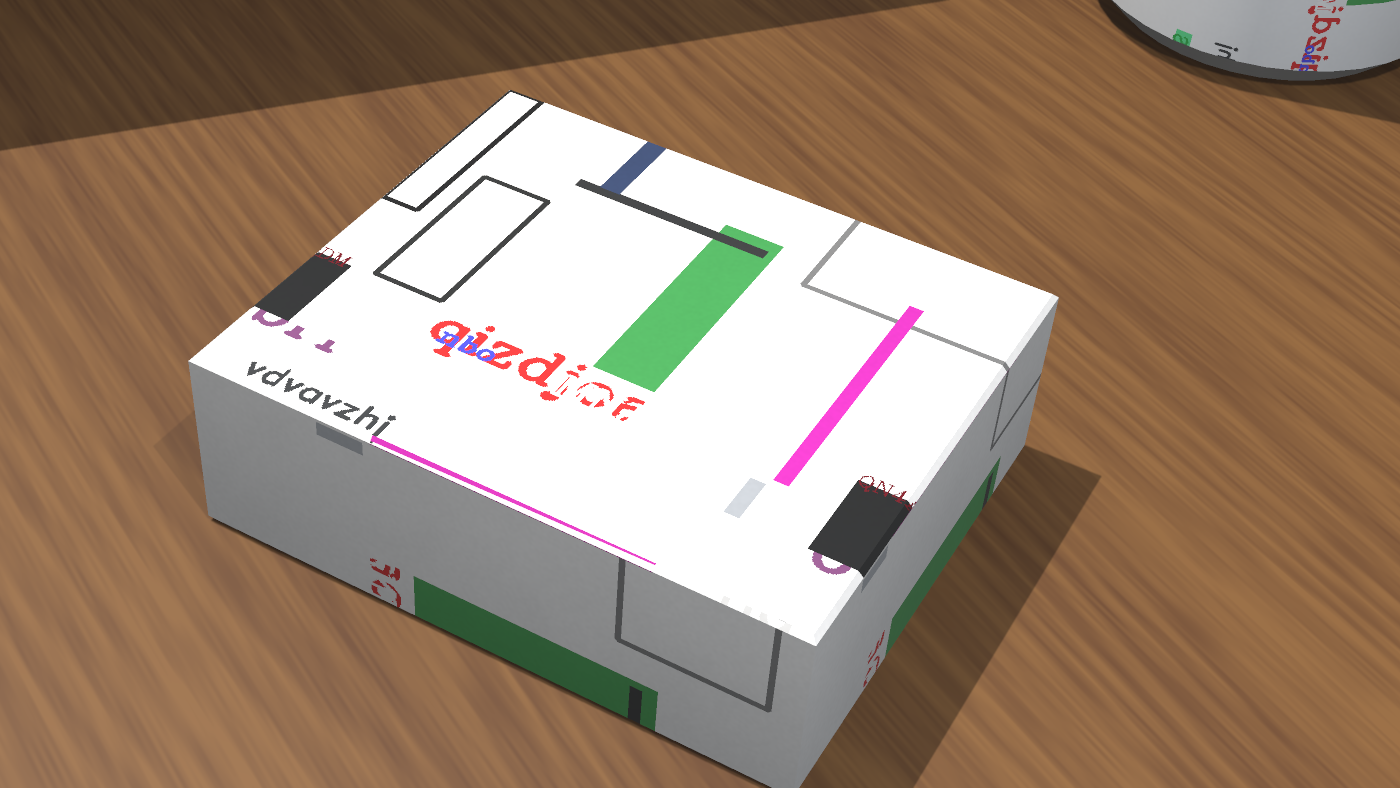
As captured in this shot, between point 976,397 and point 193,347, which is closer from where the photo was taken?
point 976,397

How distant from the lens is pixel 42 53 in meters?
0.38

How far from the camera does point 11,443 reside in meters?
0.30

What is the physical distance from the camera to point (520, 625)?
0.890 feet

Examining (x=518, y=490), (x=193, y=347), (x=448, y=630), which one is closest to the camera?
(x=518, y=490)

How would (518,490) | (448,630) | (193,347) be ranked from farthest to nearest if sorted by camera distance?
(193,347)
(448,630)
(518,490)

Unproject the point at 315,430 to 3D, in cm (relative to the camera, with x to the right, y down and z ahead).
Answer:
(-5.0, 0.5, 26.9)

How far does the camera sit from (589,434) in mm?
268

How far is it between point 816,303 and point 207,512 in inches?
3.59

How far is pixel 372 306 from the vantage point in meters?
0.28

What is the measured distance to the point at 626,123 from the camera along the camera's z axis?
1.228ft

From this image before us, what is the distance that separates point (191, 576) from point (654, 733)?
0.225 feet

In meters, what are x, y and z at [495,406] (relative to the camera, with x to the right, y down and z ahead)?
(-0.027, 0.002, 0.271)

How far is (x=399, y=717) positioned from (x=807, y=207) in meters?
0.10

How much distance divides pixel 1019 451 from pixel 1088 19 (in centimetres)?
13.1

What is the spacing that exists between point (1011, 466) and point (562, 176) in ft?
0.26

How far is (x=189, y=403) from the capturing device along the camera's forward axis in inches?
12.28

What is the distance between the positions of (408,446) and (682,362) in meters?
0.04

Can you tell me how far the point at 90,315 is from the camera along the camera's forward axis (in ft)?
1.07

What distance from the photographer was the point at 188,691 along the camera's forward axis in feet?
0.89

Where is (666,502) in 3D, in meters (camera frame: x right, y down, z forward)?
(-0.004, 0.014, 0.259)

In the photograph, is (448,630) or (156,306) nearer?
(448,630)

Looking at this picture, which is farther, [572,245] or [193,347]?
[193,347]
